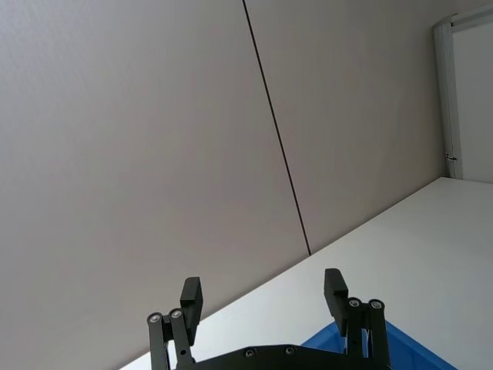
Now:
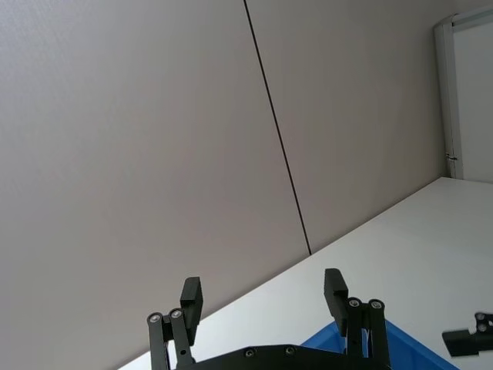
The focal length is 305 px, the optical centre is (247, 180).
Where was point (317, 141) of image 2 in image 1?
[317, 141]
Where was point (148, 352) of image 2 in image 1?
[148, 352]
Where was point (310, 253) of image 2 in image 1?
[310, 253]
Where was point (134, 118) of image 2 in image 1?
[133, 119]
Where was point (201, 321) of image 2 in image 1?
[201, 321]
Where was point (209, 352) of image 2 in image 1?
[209, 352]
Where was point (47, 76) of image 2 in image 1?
[46, 77]
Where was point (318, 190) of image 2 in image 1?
[318, 190]
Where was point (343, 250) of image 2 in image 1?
[342, 250]
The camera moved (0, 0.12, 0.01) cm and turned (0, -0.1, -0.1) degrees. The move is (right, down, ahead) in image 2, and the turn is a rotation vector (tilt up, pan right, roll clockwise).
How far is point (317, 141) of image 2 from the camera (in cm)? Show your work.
Match in image 1: (317, 141)
Lens distortion: small
With the camera's turn undone = (317, 141) rotated by (0, 0.1, 0.1) degrees = (318, 141)
Disparity in x = 318 - 317 = 1 px, too small to triangulate
Depth by eye: about 57.1 cm
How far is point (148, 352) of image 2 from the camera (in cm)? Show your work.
Match in image 1: (148, 352)
Lens distortion: small
With the camera's turn undone = (148, 352) rotated by (0, 0.1, 0.1) degrees = (148, 352)
Disparity in x = 148 - 148 = 0 px, too small to triangulate
Depth by eye: about 45.9 cm
